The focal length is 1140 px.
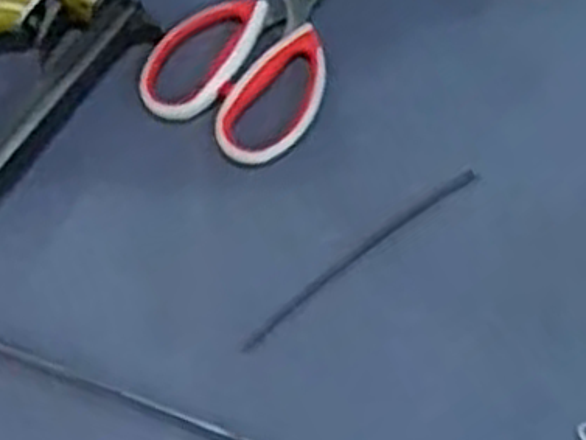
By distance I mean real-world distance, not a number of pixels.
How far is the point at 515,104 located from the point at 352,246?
0.416 feet

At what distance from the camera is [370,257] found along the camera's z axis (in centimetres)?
63.0

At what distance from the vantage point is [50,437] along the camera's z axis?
0.586 metres

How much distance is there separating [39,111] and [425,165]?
0.714 feet

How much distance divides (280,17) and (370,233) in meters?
0.141

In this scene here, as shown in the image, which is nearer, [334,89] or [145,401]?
[145,401]

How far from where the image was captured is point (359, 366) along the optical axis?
0.601 meters

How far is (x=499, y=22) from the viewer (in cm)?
68.2

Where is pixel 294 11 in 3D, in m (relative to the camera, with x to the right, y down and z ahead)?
(0.001, -0.121, 0.680)

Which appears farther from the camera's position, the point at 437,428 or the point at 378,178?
the point at 378,178

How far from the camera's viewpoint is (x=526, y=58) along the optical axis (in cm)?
67.4

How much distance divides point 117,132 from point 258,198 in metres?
0.090

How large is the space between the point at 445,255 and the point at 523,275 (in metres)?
0.044

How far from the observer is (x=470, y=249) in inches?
25.04

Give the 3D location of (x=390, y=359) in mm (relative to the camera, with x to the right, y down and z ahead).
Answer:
(52, 74, 605)

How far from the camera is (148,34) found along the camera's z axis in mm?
669

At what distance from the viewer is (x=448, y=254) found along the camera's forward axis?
0.635 metres

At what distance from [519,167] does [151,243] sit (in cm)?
21.1

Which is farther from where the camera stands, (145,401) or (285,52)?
(285,52)

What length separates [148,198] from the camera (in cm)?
64.3

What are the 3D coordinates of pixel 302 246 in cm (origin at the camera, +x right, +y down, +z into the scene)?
(0.5, 1.5, 62.5)
